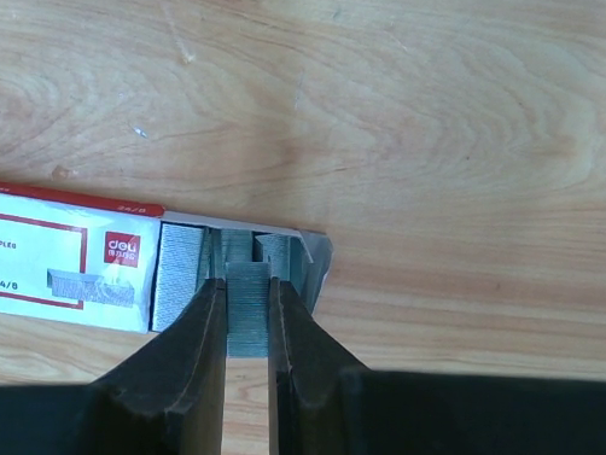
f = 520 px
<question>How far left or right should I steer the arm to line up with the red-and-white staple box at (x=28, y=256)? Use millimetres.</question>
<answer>57 millimetres to the left.</answer>
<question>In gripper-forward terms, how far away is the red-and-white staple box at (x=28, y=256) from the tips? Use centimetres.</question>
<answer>1.0 centimetres.</answer>
